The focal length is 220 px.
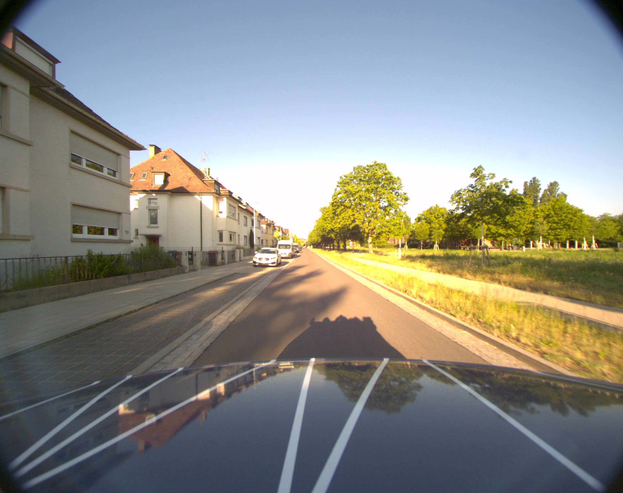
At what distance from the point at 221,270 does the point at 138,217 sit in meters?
13.5

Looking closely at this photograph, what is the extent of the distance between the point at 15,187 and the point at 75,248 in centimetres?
311

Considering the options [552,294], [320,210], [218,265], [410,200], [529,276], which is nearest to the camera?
[552,294]

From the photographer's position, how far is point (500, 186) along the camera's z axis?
10.4 meters

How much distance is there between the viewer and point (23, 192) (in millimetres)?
6878

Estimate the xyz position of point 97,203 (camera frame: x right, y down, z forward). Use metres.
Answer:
(-9.90, -2.09, 10.06)

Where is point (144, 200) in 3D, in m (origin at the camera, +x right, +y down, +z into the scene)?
(-16.52, -4.75, 21.47)

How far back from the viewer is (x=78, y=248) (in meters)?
9.19

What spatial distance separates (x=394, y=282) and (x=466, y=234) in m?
59.3

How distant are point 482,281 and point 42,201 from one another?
55.3 ft

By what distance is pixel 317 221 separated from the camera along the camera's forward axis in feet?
227

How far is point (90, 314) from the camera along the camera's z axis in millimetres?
5167

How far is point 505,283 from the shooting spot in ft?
26.1

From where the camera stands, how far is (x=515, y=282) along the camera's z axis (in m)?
7.71

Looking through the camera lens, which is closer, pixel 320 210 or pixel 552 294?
pixel 552 294

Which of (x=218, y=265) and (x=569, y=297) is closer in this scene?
(x=569, y=297)

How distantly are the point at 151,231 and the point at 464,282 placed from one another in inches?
1009

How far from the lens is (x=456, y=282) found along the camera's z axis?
923 centimetres

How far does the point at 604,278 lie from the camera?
8126 mm

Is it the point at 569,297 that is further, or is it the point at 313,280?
the point at 313,280

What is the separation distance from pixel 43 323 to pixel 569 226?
189 feet

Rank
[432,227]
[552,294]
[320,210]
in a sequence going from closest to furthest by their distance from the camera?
[552,294] → [432,227] → [320,210]

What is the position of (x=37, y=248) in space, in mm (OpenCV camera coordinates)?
(-9857, -33, 7833)
